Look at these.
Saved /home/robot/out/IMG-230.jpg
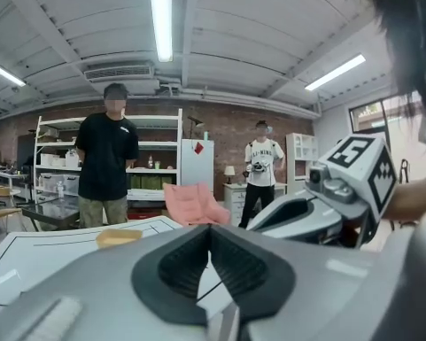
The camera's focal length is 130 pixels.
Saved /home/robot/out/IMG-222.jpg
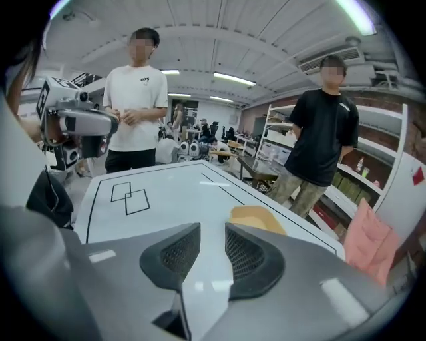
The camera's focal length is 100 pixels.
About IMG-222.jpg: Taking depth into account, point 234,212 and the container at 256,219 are 8 centimetres apart.
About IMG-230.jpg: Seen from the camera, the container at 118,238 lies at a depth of 46 centimetres.
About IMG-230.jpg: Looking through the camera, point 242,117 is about 305 centimetres away.
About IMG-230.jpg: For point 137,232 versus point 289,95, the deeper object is point 289,95.
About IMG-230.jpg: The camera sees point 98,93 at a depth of 211 centimetres.
